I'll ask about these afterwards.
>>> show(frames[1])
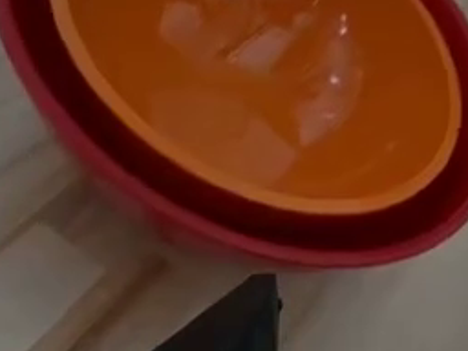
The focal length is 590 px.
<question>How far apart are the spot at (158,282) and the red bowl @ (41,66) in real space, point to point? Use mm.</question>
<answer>131</answer>
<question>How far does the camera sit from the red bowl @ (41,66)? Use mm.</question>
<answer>249</answer>
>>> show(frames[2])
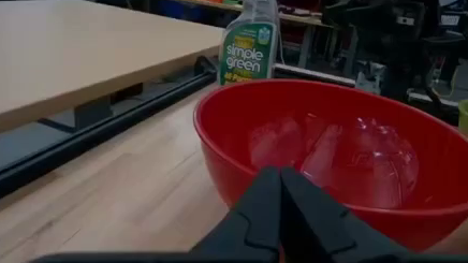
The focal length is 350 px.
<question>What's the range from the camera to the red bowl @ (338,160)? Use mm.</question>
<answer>393</answer>
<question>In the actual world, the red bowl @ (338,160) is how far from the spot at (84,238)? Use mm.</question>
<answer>271</answer>
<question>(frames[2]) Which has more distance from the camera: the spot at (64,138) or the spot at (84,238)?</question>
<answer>spot at (64,138)</answer>
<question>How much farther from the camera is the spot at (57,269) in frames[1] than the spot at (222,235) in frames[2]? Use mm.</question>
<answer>251</answer>
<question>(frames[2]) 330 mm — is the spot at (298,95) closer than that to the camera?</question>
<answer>Nope</answer>
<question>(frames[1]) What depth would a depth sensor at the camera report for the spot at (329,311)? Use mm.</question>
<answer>351</answer>
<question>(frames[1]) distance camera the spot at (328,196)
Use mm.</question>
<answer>322</answer>
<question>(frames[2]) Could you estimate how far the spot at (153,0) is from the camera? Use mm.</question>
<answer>2962</answer>
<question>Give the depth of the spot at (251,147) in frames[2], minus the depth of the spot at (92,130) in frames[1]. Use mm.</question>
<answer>135</answer>
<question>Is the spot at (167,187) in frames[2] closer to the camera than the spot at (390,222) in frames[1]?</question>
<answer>Nope</answer>
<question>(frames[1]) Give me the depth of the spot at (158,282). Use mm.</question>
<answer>327</answer>
